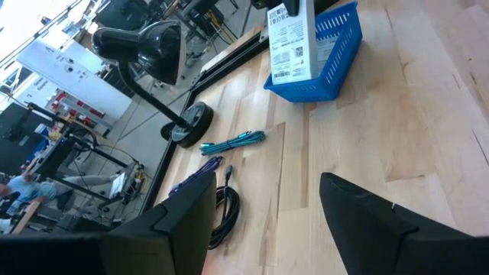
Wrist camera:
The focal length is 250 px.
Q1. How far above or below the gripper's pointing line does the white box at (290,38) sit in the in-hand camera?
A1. Up by 0.071m

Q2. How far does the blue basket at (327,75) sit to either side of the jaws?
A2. Right by 0.096m

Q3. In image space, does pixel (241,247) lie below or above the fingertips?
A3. Below

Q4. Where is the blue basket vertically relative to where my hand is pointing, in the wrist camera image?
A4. Up by 0.024m

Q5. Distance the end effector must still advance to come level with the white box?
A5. 0.280m

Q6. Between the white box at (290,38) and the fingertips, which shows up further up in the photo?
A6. The white box at (290,38)

